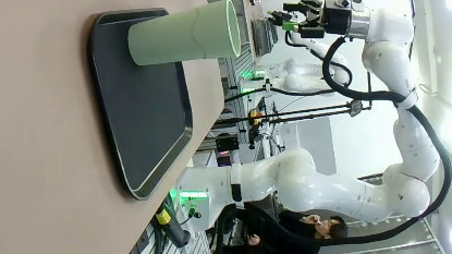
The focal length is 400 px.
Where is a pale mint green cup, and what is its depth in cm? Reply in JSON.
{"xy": [205, 32], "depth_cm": 53.5}
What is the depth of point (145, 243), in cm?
84.2
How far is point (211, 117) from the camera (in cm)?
102.7
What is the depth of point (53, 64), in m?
0.379
